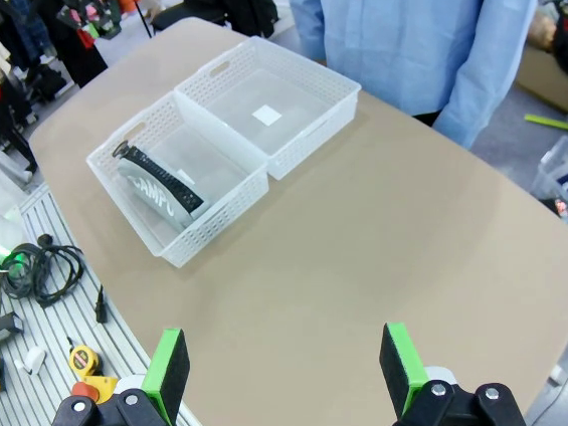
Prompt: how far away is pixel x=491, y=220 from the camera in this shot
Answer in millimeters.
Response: 504 mm

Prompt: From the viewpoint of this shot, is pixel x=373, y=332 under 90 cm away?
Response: Yes

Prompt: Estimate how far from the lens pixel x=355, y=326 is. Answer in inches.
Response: 18.2 in

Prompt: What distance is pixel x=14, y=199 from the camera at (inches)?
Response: 66.4 in

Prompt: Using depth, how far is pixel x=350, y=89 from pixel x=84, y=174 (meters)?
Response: 0.562 m

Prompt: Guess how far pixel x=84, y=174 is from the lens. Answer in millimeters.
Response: 699 mm

